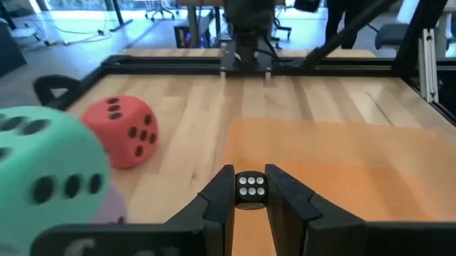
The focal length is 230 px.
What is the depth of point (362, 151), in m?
0.315
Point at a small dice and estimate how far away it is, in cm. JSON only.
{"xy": [251, 180], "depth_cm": 9.8}
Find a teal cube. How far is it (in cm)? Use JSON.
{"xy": [55, 171], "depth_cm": 14.5}
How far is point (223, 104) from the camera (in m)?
0.465
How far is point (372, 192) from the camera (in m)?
0.289
